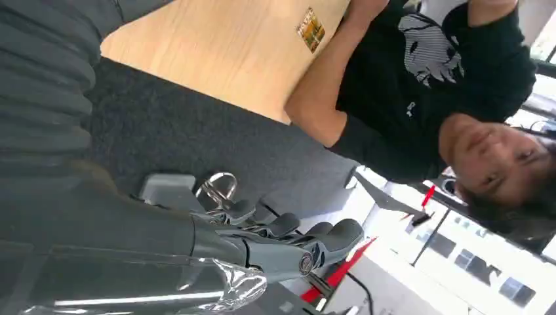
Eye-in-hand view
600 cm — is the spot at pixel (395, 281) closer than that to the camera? Yes
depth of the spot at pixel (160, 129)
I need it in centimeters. Approx. 120.5 cm
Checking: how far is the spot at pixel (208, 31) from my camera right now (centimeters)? Approx. 39.8 cm
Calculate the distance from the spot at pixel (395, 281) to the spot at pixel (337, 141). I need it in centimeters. Approx. 465.6 cm
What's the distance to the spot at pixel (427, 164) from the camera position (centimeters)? Approx. 63.1 cm
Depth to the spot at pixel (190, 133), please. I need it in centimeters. Approx. 133.2 cm
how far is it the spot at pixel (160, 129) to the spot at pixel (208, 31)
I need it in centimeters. Approx. 90.5 cm
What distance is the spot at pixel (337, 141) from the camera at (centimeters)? Approx. 61.0 cm
